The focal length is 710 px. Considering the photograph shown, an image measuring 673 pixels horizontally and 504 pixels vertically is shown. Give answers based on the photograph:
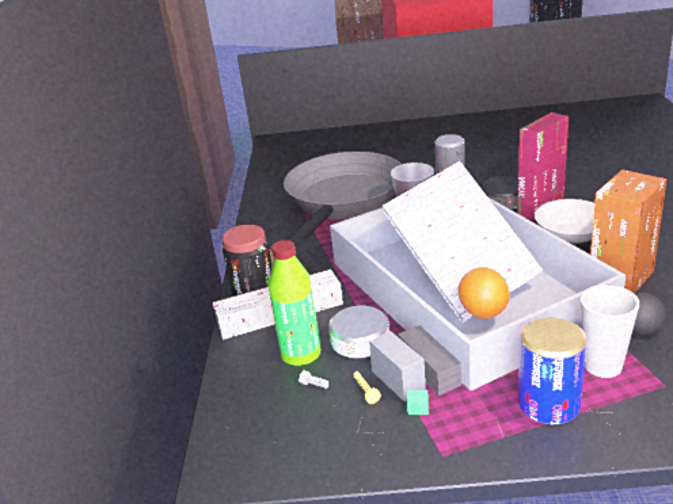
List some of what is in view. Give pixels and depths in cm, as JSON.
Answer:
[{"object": "bowl", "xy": [567, 220], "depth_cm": 124.5}, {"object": "jar", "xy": [246, 259], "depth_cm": 109.8}, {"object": "block", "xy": [417, 401], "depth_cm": 88.3}, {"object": "ball", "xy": [649, 315], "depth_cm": 94.2}]

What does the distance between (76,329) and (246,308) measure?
239 millimetres

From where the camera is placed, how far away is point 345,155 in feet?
4.942

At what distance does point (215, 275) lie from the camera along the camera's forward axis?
194.1cm

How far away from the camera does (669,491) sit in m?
1.571

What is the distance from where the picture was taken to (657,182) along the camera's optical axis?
3.320 ft

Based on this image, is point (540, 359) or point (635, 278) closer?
point (540, 359)

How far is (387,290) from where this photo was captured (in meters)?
1.052

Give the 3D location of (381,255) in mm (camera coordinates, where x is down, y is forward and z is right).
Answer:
(6, 1217, 78)

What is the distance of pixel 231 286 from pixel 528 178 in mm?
543

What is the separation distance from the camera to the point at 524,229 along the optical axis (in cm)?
113.2

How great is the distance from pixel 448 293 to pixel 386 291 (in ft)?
0.303

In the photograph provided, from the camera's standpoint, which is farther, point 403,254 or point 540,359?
point 403,254

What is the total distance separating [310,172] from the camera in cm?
148.6

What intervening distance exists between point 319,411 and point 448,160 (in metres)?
0.561

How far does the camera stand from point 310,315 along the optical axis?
969mm

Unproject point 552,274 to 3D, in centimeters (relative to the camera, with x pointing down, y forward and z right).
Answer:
(3.5, 110.3, 33.5)
